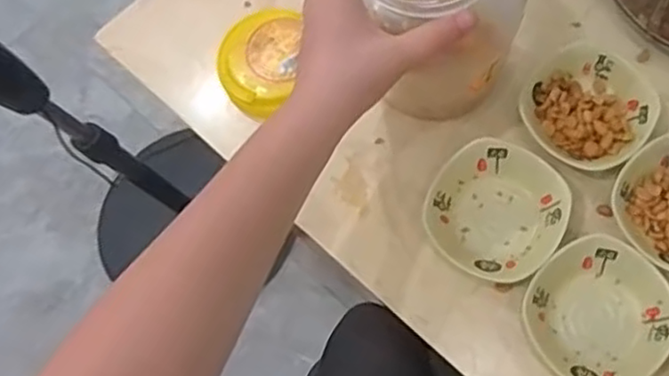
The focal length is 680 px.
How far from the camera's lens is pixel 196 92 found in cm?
59.5

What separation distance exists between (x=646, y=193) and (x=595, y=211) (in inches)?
1.65

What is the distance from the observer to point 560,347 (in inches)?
18.39

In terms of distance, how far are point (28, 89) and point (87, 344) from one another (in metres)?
0.607

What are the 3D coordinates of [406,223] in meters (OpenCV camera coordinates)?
(0.058, 0.027, 0.530)

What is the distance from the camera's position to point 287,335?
1298 mm

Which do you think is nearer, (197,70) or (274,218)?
(274,218)

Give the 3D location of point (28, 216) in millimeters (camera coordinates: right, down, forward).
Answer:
(-568, 48, 1464)

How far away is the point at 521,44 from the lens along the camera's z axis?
56.4cm

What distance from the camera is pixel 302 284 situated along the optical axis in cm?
130.0

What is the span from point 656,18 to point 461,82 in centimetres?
17.6

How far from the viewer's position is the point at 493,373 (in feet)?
1.600

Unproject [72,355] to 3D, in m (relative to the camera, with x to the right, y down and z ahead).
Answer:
(-0.113, 0.074, 0.345)

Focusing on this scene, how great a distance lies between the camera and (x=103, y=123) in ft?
4.975

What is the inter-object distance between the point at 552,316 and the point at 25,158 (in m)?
1.265

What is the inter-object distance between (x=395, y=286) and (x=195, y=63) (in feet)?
0.843

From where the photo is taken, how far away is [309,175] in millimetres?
409

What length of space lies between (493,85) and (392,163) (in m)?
0.106

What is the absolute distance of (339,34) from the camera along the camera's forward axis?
0.407m
